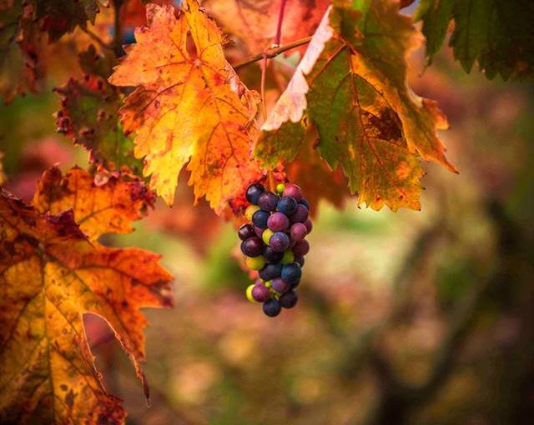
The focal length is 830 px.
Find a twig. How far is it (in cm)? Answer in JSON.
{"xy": [273, 52], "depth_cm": 65.4}
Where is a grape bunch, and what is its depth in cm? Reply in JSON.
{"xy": [274, 243], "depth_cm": 60.6}
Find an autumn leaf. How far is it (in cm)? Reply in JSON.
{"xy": [96, 112], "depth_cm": 70.1}
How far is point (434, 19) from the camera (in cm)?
61.0
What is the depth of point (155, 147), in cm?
63.2
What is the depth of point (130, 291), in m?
0.698
